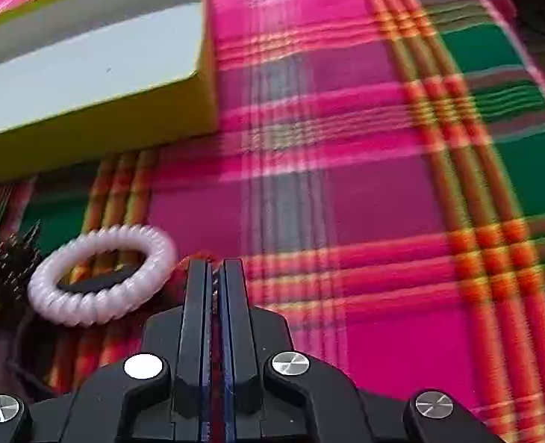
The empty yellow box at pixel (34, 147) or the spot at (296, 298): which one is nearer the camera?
The spot at (296, 298).
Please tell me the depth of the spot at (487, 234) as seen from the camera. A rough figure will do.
0.15m.
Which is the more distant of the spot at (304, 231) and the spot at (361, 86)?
The spot at (361, 86).
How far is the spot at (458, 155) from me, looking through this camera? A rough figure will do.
0.17m.
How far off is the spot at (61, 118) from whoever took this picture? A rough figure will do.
0.18m.
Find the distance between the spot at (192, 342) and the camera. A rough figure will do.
0.09m.
